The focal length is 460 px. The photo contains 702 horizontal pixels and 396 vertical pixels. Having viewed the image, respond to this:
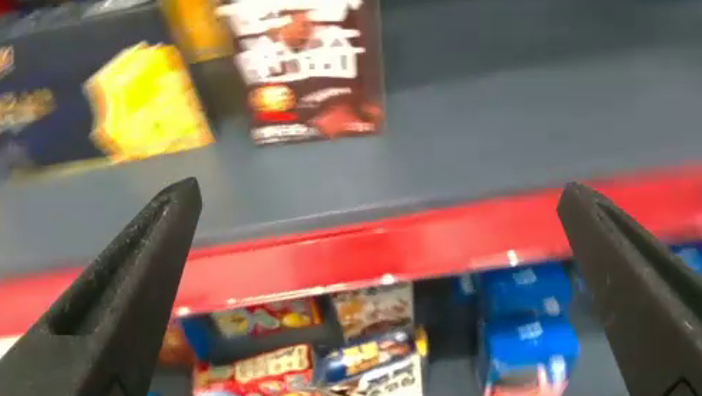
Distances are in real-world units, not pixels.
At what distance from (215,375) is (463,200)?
40.6 centimetres

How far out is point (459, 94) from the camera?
1.159ft

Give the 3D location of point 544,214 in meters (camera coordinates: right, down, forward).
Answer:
(0.112, 0.010, 0.275)

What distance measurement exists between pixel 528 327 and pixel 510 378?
0.199 feet

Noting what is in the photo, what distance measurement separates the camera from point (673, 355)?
0.082 meters

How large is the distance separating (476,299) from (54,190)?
0.482m

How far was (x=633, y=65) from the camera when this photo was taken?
358 mm

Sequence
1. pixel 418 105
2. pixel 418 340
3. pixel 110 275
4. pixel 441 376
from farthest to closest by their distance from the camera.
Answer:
pixel 441 376 > pixel 418 340 > pixel 418 105 > pixel 110 275

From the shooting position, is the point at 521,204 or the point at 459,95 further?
the point at 459,95

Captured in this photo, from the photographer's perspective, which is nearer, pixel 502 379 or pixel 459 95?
pixel 459 95

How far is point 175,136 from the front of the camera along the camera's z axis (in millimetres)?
326

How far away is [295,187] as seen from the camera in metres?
0.295

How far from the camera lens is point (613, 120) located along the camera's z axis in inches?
12.37

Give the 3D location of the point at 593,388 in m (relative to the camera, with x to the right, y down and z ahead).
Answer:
(0.296, 0.232, 0.564)

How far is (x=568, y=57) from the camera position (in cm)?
37.6

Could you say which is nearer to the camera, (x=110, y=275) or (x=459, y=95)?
(x=110, y=275)

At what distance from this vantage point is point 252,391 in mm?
543

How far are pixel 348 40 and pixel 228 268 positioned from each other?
0.486 feet

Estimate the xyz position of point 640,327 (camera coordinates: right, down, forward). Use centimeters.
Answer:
(5.6, 2.5, 9.1)

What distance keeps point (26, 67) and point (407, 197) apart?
0.241 metres

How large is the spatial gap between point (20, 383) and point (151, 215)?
0.042 m

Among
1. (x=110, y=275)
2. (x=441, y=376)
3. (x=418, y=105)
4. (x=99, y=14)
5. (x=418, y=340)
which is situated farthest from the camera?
(x=441, y=376)

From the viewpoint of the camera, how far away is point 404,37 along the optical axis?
428mm
